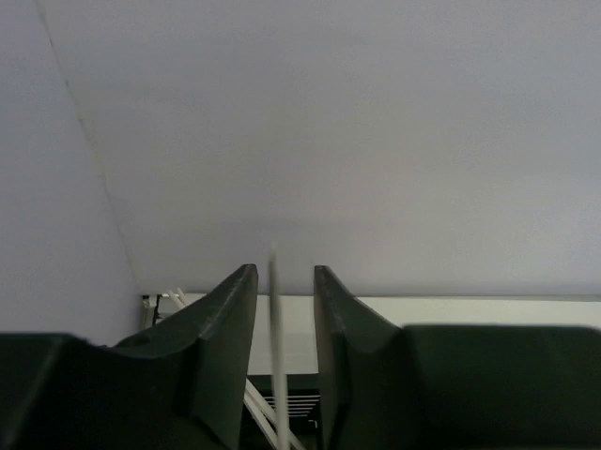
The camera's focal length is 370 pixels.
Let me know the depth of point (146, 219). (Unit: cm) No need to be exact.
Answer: Its depth is about 34 cm.
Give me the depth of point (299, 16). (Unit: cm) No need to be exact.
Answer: It's roughly 21 cm from the lens.
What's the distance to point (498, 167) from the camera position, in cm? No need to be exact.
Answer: I'd say 31 cm.
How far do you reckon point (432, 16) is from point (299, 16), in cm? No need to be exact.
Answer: Straight line: 8 cm.
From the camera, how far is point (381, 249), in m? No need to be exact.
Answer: Close to 0.40 m.
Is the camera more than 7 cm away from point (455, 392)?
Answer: no
